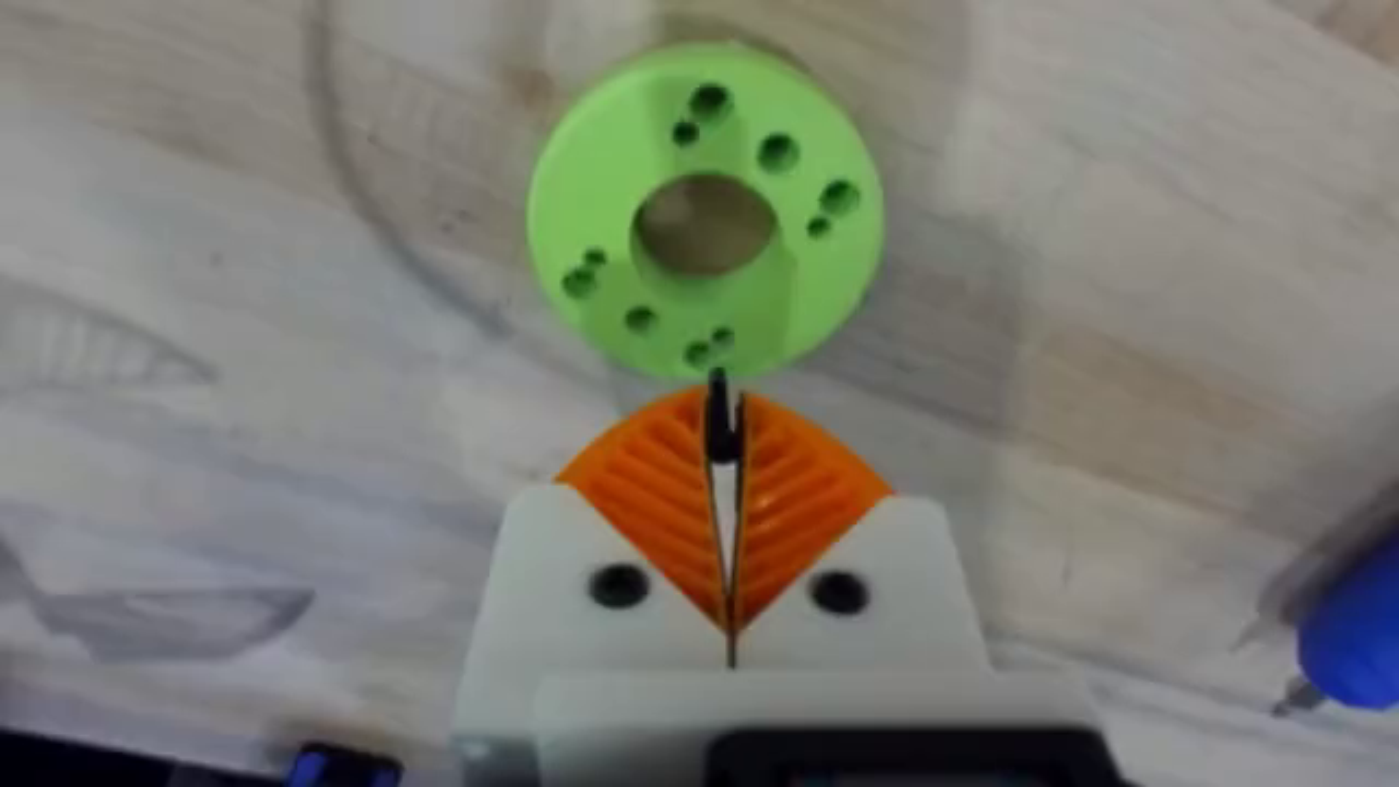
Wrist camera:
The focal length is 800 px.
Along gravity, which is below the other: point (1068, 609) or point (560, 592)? point (1068, 609)
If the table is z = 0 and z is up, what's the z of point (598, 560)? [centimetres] 12 cm
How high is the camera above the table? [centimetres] 20 cm
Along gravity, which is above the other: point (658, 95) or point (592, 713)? point (592, 713)
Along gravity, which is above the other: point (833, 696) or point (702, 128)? point (833, 696)
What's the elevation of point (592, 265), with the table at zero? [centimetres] 2 cm
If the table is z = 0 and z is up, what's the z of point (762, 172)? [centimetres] 2 cm
